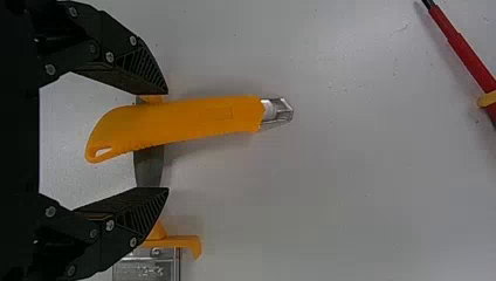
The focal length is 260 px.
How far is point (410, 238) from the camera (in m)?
0.203
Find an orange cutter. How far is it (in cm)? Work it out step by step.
Position in the image: (193, 120)
Endpoints: (89, 138), (284, 100)
Size in pixels = √((284 − 89)² + (138 − 100)²) = 199 px
Real size ≈ 14.7 cm
Distance = focal length × real size ÷ size in pixels = 260 × 14.7 ÷ 199 = 19.2 cm
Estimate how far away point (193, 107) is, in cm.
18.3
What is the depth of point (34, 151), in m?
0.091
